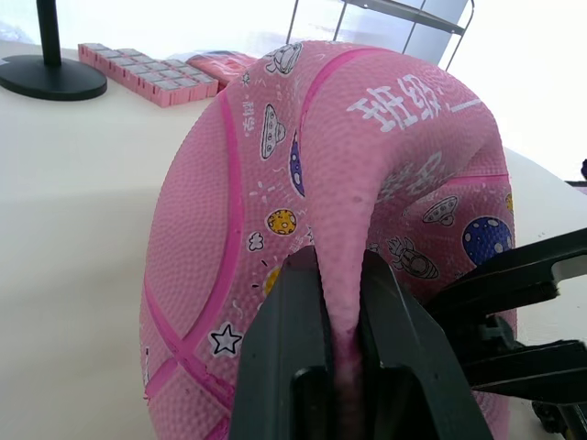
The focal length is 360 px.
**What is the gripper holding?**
a soft pink item with space drawings

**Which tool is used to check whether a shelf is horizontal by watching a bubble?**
a spirit level

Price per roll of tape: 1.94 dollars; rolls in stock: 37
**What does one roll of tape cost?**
One roll of tape costs 1.94 dollars.

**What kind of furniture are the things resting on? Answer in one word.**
Table

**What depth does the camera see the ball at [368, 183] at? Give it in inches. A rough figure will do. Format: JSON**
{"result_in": 3}

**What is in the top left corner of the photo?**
It is a round black base with a black pole standing up from it.

